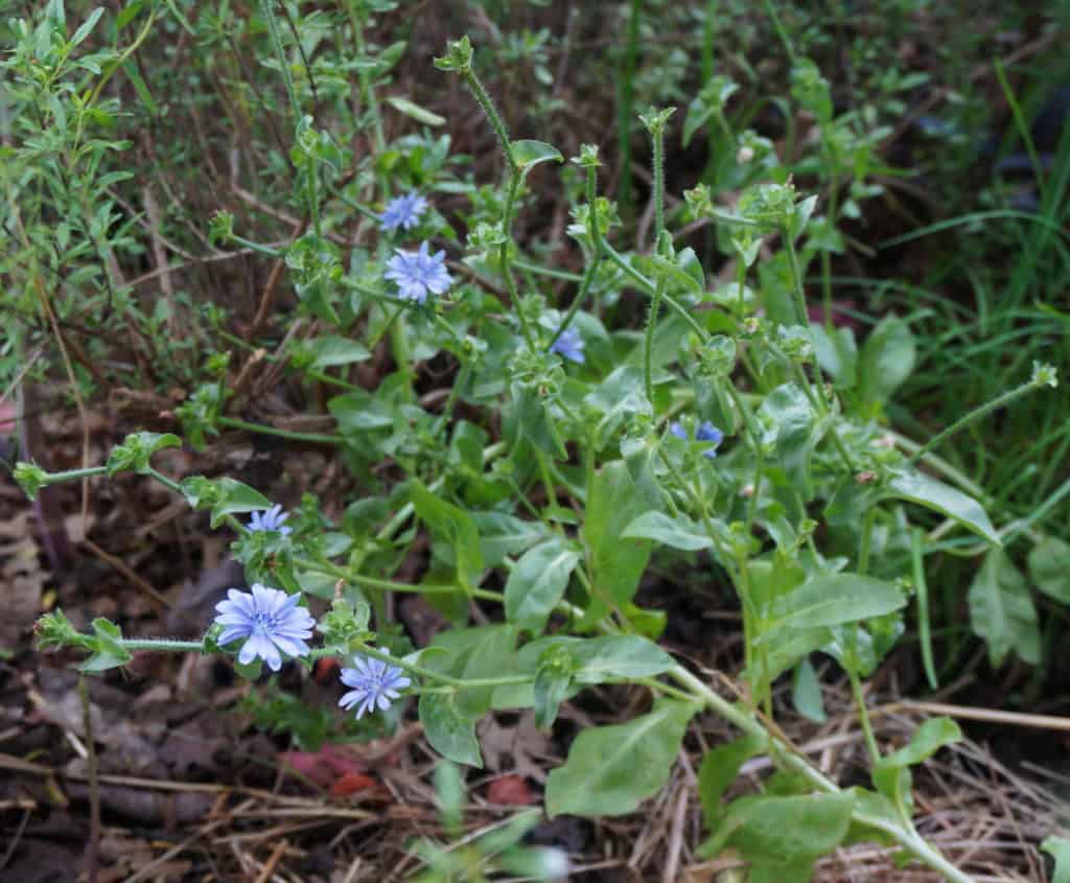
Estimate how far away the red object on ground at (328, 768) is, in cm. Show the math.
Edges: (286, 752), (369, 789)
Real size ≈ 4.2 cm
Size in the image = sqrt((369 - 286)^2 + (789 - 752)^2) = 91 px
Focal length ≈ 1800 px
Depth = focal length * real size / size in the image = 1800 * 4.2 / 91 = 83.1 cm
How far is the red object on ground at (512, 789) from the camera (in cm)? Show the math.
Edges: (486, 791), (531, 791)
Real size ≈ 2.1 cm
Size in the image = 531 - 486 = 45 px
Depth = focal length * real size / size in the image = 1800 * 2.1 / 45 = 84.0 cm
